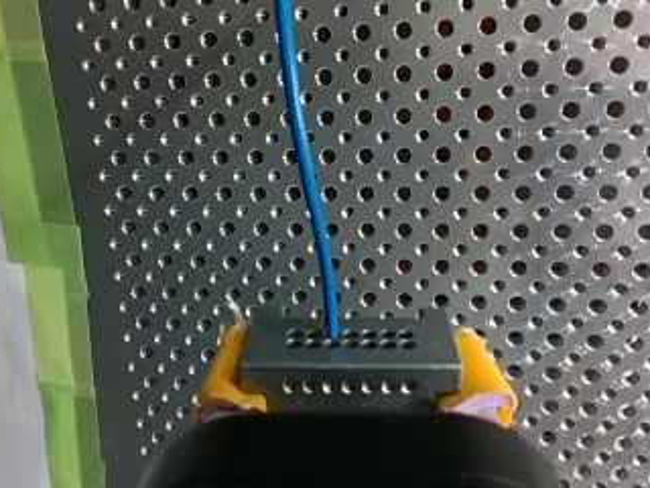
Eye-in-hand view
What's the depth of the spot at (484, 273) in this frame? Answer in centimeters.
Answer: Around 33 cm.
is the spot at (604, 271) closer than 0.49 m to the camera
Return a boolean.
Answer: True
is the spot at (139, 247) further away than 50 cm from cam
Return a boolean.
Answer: False
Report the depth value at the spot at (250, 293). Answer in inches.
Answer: The camera is 14 in from the spot at (250, 293).
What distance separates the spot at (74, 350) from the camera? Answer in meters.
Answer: Close to 0.39 m.
